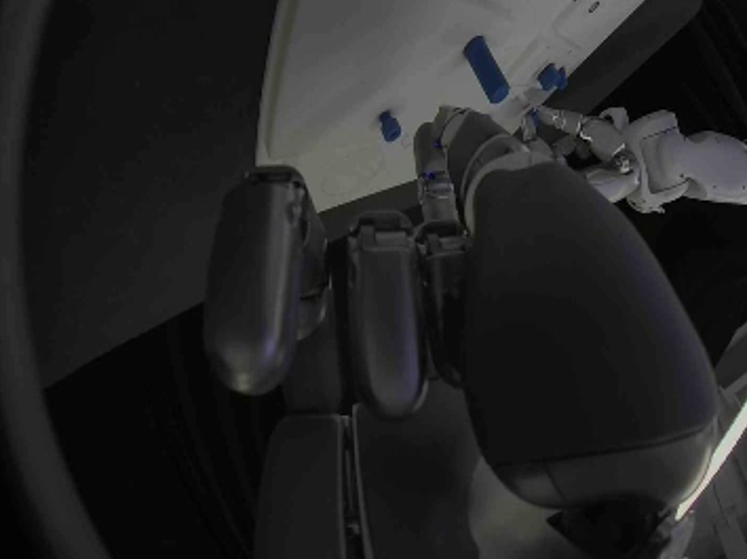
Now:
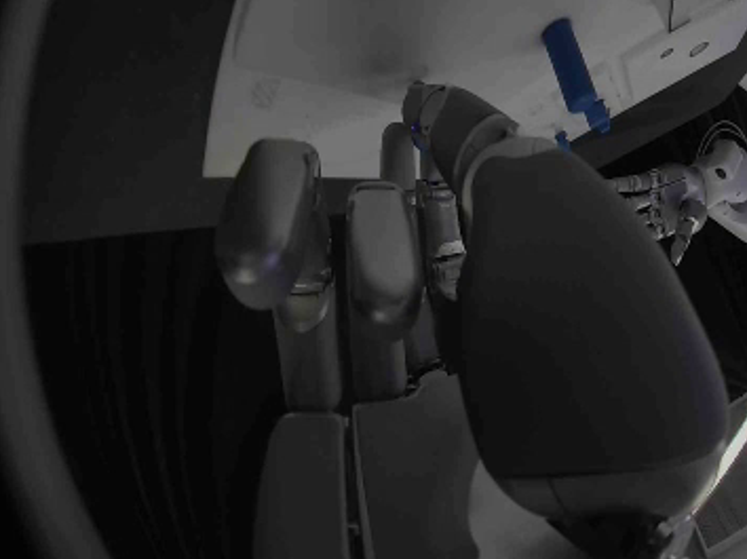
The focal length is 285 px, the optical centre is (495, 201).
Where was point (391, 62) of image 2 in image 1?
[366, 114]
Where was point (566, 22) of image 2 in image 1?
[479, 38]
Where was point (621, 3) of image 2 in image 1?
out of view
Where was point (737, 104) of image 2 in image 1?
[723, 4]
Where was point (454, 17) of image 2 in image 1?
[397, 73]
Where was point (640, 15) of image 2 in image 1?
out of view
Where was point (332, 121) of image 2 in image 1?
[338, 161]
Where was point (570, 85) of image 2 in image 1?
[489, 83]
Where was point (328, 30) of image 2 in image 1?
[322, 115]
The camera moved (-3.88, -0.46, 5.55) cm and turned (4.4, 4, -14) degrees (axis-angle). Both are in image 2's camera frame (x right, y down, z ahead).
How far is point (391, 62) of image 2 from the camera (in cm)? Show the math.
Match in image 1: (366, 114)
Lens distortion: too large to triangulate
Depth by eye ≈ 11.1 cm
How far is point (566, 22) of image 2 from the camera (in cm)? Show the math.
Match in image 1: (479, 38)
Lens distortion: too large to triangulate
Depth by eye ≈ 12.8 cm
